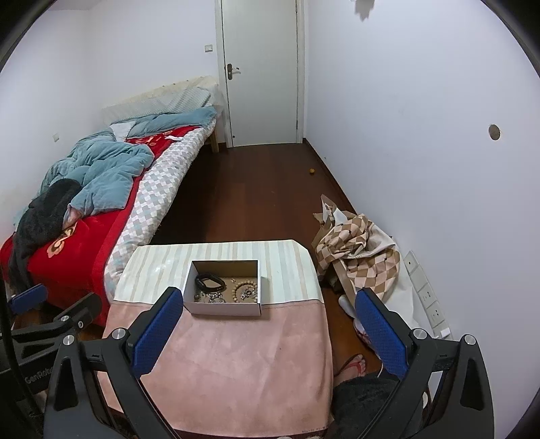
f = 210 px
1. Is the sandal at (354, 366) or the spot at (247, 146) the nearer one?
It looks like the sandal at (354, 366) is nearer.
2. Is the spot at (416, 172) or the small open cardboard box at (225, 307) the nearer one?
It looks like the small open cardboard box at (225, 307) is nearer.
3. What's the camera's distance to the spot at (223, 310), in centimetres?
Around 43.8 centimetres.
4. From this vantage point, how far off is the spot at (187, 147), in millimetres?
The camera is 1274 millimetres from the spot at (187, 147).
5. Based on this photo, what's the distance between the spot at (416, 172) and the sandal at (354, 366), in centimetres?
Approximately 82.7 centimetres.
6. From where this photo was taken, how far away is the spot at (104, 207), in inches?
Roughly 27.3 inches.
